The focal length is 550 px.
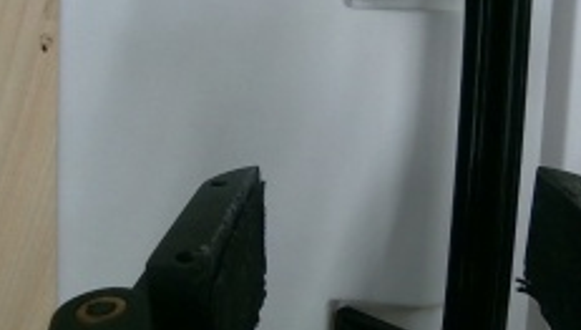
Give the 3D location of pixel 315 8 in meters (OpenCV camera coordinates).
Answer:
(0.007, -0.042, 0.147)

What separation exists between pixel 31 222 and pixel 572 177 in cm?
18.0

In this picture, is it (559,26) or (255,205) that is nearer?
(255,205)

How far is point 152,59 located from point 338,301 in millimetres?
85

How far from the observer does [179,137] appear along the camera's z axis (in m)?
0.156

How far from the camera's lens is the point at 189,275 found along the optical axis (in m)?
0.073

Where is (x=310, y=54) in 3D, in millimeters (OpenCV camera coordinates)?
(6, -30, 148)

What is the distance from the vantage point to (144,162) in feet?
0.520

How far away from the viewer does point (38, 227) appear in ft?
0.662

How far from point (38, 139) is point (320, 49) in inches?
4.36

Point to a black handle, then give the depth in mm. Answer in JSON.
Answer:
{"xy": [476, 159], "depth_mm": 114}

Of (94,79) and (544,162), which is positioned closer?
(544,162)

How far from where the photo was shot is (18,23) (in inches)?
7.76

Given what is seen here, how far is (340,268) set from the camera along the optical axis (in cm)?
15.0

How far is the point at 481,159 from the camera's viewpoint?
11.4cm

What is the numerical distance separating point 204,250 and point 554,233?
5.9 centimetres

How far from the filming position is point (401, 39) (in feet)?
0.469

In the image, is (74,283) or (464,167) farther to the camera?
(74,283)
